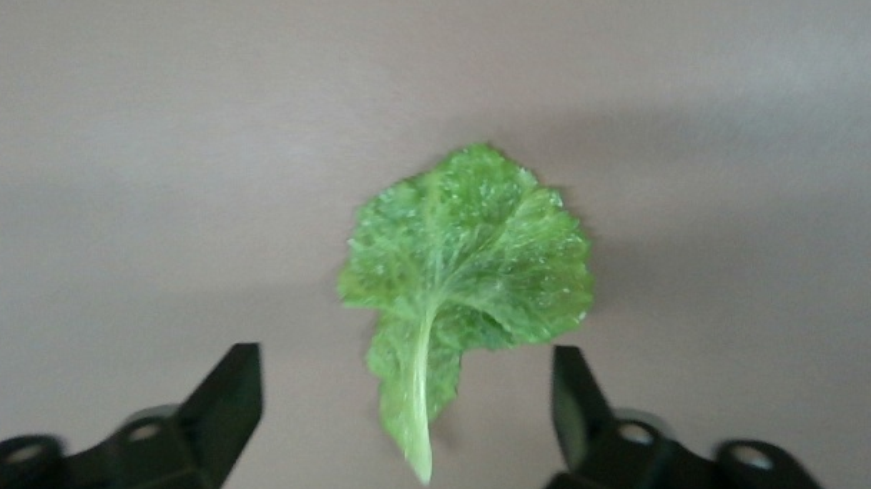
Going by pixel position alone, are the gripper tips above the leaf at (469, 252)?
No.

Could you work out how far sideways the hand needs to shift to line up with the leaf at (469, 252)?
Just about 2.5 cm to the right.

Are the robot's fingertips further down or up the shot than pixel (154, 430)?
The robot's fingertips are further up in the shot.

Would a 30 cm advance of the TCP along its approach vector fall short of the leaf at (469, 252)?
no

